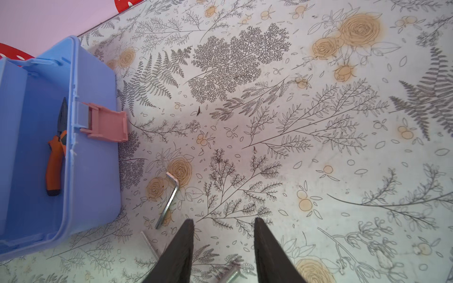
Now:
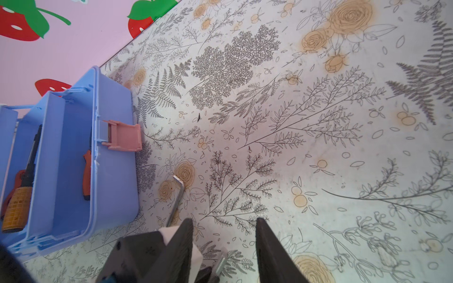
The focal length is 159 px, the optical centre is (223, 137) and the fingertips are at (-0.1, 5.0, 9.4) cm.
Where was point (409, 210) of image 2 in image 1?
[405, 217]
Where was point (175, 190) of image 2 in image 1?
[167, 188]
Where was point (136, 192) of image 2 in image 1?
[118, 188]
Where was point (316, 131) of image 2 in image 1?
[323, 137]
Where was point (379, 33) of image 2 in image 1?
[384, 50]
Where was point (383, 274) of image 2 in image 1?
[381, 275]
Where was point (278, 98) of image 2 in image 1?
[286, 100]
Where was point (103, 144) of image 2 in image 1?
[82, 131]
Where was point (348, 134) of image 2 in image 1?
[353, 143]
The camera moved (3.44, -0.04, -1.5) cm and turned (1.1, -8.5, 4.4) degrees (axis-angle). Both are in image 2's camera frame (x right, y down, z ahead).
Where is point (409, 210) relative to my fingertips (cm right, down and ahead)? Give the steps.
In image 1: (405, 217)
Lens distortion: small
Without the rotation = (405, 217) rotated by (-1.1, 8.5, -4.4) degrees = (482, 221)
Disparity in x = 482 - 409 = 73 px
Pixels from centre = 482 - 223 = 259 px
Depth = (focal length * move right - pixels from centre * move ahead) / disparity = (159 * 3.44 - 259 * (-1.5)) / 73 = (546.96 - (-388.5)) / 73 = 935.46 / 73 = 12.8 cm
Right of the camera: about 15.0 cm
Down from the camera: about 5.5 cm
From the fingertips = (right, down, depth) - fingertips = (15.0, 5.5, 12.8) - (-0.1, 5.0, 9.4) = (15.1, 0.5, 3.4) cm
If I closed now, would that point be between the fingertips? no
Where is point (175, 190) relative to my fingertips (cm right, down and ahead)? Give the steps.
In image 1: (167, 188)
Lens distortion: small
Without the rotation = (167, 188) rotated by (-1.1, 8.5, -4.4) degrees = (196, 193)
Disparity in x = 196 - 175 = 21 px
Pixels from centre = 196 - 223 = -27 px
Depth = (focal length * move right - pixels from centre * move ahead) / disparity = (159 * 3.44 - (-27) * (-1.5)) / 21 = (546.96 - 40.5) / 21 = 506.46 / 21 = 24.1 cm
Right of the camera: about -7.4 cm
Down from the camera: about 7.5 cm
From the fingertips = (right, down, depth) - fingertips = (-7.4, 7.5, 24.1) - (-0.1, 5.0, 9.4) = (-7.3, 2.5, 14.7) cm
If I closed now, would that point be between the fingertips? no
